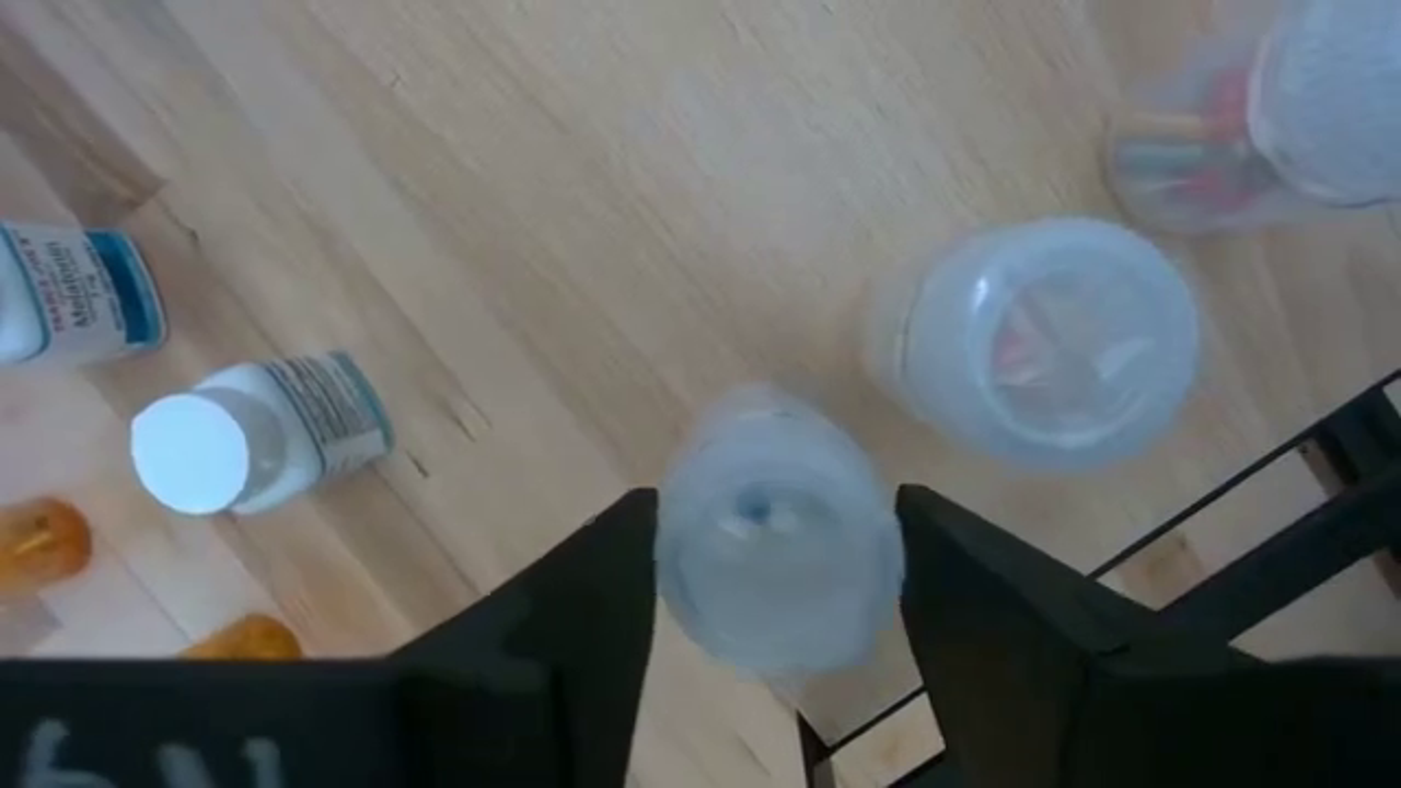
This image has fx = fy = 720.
Going by the picture, should the round white cap at column 191, row 456 be shifted right or left to make it more off-centre?
1) right
2) left
=> 2)
If the orange bottle at column 47, row 535 is struck on the side facing toward the white bottle at column 279, row 425, which way does it get knocked from the camera's view, right or left?
1) left
2) right
=> 1)
Would the white bottle at column 279, row 425 have to move leftward in the picture to reach its centre?
1) yes
2) no
=> 2)
